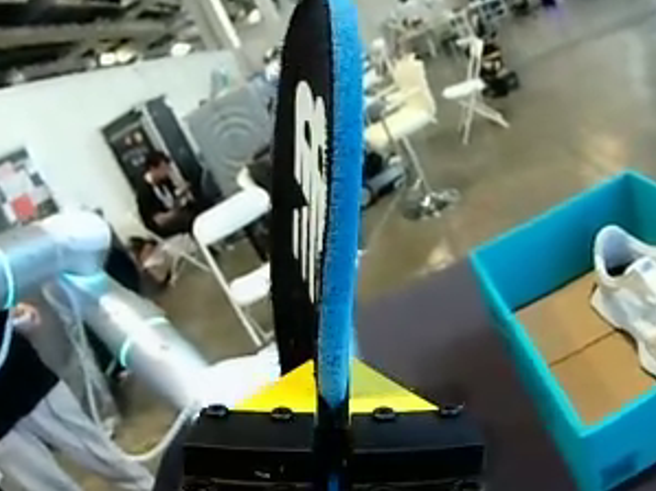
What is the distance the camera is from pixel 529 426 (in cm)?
51.2

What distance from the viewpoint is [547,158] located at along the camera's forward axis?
283.4 cm

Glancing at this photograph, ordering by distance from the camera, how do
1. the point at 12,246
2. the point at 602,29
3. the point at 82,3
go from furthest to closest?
the point at 82,3, the point at 602,29, the point at 12,246

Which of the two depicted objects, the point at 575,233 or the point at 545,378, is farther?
the point at 575,233

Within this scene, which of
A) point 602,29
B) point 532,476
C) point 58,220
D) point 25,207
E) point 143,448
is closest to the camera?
point 532,476

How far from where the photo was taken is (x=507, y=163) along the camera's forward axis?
10.093 ft

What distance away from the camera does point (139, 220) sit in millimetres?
4366

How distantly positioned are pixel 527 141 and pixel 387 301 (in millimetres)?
2824

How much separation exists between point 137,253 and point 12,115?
70.70 inches

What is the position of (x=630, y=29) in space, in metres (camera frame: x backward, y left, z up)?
(-4.028, -3.489, 2.371)

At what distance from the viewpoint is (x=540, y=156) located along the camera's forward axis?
2.90m

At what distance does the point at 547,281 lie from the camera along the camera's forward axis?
68.0cm

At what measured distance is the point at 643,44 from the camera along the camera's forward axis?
3.65 m

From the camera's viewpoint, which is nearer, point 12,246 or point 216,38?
point 12,246

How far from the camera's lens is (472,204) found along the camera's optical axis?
2.83m

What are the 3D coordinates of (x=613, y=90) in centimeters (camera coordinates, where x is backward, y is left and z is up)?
(-317.3, -239.3, 123.0)

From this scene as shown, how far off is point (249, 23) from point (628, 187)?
6879mm

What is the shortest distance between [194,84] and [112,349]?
6092mm

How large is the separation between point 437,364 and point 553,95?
3902 mm

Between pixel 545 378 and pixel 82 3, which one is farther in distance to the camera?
pixel 82 3

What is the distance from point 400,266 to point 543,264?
77.78 inches

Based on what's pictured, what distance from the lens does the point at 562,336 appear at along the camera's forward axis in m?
0.60

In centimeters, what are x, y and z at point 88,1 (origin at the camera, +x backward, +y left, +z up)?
(-517.3, 339.7, 331.5)
